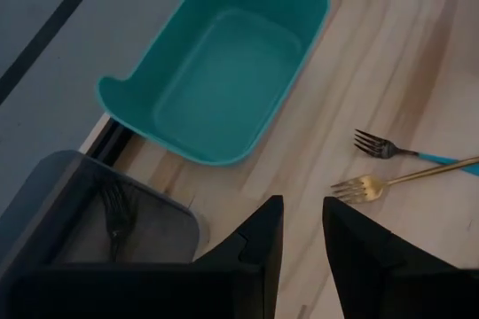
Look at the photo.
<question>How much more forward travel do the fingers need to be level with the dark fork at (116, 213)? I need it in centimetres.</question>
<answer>Approximately 15.2 centimetres.</answer>
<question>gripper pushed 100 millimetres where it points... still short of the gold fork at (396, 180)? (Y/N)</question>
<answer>Y</answer>
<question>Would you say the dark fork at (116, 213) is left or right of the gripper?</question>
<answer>Left, that's it.</answer>
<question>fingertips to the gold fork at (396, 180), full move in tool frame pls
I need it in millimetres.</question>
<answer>The hand-frame displacement from the fingertips to the gold fork at (396, 180) is 111 millimetres right, 68 millimetres down and 187 millimetres forward.</answer>
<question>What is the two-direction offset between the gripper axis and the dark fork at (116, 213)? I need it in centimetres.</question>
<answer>To center the dark fork at (116, 213) on the tool axis, the gripper moves 17.5 centimetres left and 8.9 centimetres down.</answer>
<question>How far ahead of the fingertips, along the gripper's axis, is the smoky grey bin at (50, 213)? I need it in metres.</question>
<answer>Something like 0.116 metres.</answer>
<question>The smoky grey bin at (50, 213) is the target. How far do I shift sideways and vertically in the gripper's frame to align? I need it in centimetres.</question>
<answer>Move the gripper 20.9 centimetres left and 6.8 centimetres down.</answer>
